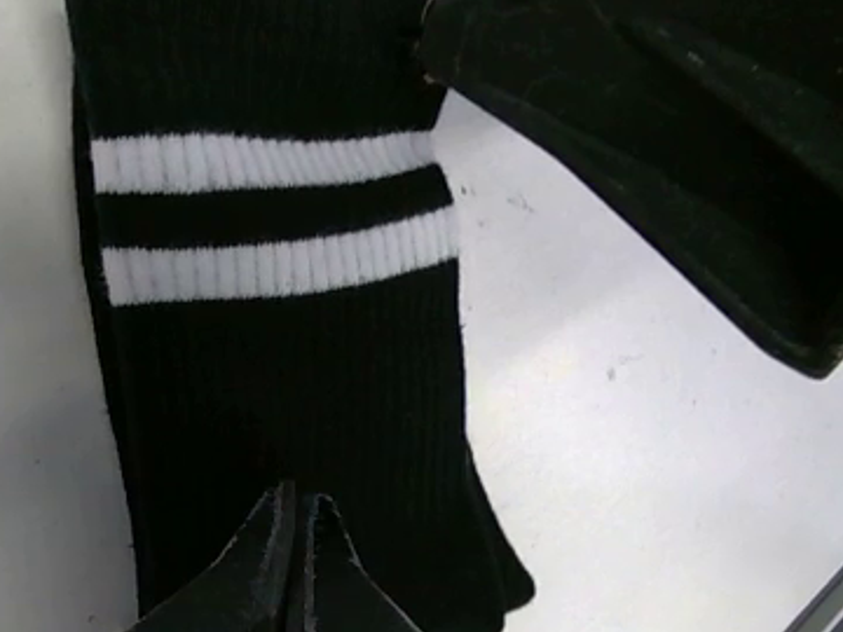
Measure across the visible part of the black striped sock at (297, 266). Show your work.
Physical size: about 7.4 cm
Endpoints: (89, 293), (458, 246)
Apparent size = sqrt((458 - 89)^2 + (293 - 246)^2) = 372 px
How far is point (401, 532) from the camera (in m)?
0.196
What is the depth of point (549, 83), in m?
0.136
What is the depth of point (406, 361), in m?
0.187
